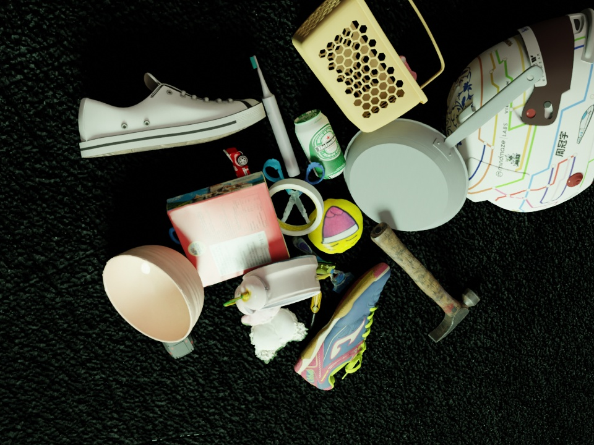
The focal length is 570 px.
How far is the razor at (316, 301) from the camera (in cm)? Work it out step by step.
Edges: (325, 262), (312, 327)
True span parallel to the image plane: about 11.2 cm
Apparent span = sqrt((325 - 312)^2 + (327 - 262)^2) = 66 px
Distance from the camera = focal length * true span / apparent span = 570 * 11.2 / 66 = 96.7 cm
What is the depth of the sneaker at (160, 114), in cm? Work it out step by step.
Edges: (77, 126), (260, 101)
True span parallel to the image plane: about 24.7 cm
Apparent span = sqrt((260 - 77)^2 + (126 - 101)^2) = 185 px
Distance from the camera = focal length * true span / apparent span = 570 * 24.7 / 185 = 76.1 cm
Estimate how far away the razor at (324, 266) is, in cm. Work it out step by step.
Edges: (292, 241), (350, 284)
True span parallel to the image plane: about 12.0 cm
Apparent span = sqrt((350 - 292)^2 + (284 - 241)^2) = 72 px
Distance from the camera = focal length * true span / apparent span = 570 * 12.0 / 72 = 95.0 cm
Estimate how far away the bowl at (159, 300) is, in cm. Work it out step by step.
Edges: (105, 291), (204, 291)
True span parallel to the image plane: about 14.1 cm
Apparent span = 204 - 105 = 99 px
Distance from the camera = focal length * true span / apparent span = 570 * 14.1 / 99 = 81.2 cm
